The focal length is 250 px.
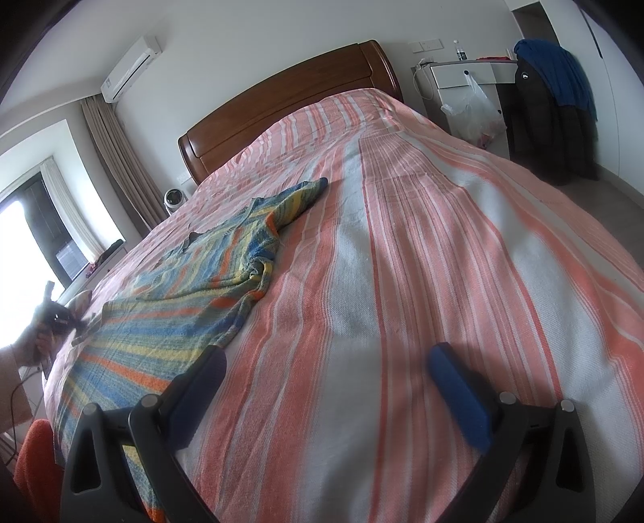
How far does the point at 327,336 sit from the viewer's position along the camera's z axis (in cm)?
12.0

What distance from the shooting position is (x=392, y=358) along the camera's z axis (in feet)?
0.326

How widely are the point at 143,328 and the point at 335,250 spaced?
0.733ft

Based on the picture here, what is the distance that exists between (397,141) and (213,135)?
1.852 m

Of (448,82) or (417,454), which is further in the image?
(448,82)

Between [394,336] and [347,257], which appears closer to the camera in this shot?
[394,336]

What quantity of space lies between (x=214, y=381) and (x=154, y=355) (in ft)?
0.380

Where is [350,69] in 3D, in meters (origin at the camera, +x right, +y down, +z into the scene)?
(0.165, -1.339, 1.201)

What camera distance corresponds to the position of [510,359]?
2.91 inches

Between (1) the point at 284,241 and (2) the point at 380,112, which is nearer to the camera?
(1) the point at 284,241

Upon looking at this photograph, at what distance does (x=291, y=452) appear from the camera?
78 millimetres

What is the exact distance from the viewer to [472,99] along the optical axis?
881mm

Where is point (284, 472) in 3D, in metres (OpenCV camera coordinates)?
(-0.015, 0.075, 0.071)

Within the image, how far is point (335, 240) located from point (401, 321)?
0.096 metres

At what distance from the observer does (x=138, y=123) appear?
163.7cm

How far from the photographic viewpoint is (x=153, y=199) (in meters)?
2.118

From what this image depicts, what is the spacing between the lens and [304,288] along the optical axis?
0.156 m
